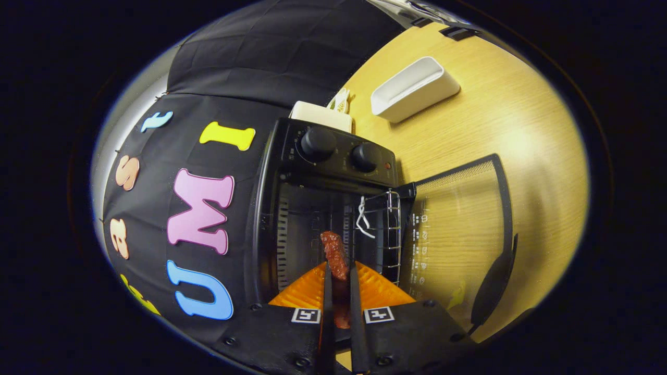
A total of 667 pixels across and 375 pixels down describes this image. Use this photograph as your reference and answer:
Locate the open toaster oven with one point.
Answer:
[312,208]

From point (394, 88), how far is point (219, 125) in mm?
947

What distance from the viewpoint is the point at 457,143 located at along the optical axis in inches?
6.52

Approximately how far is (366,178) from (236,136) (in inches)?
34.33

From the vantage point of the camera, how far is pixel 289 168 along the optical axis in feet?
0.485

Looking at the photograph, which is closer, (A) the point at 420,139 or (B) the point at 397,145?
(A) the point at 420,139

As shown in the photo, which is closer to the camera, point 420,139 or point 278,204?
point 278,204

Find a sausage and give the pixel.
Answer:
[336, 258]

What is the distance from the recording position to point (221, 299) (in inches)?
16.96

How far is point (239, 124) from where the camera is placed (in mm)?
779

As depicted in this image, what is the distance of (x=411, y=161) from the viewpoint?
0.771 feet

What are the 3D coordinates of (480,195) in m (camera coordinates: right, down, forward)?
(0.153, 0.001, 0.136)

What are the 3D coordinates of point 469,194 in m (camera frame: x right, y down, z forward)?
(0.146, -0.001, 0.149)

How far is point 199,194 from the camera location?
0.574 meters

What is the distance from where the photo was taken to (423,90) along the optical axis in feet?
0.540

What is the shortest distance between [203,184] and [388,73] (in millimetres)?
836

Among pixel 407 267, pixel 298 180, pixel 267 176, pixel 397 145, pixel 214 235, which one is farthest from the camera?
pixel 214 235

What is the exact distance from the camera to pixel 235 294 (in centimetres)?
47.9

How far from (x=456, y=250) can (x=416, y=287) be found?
87mm
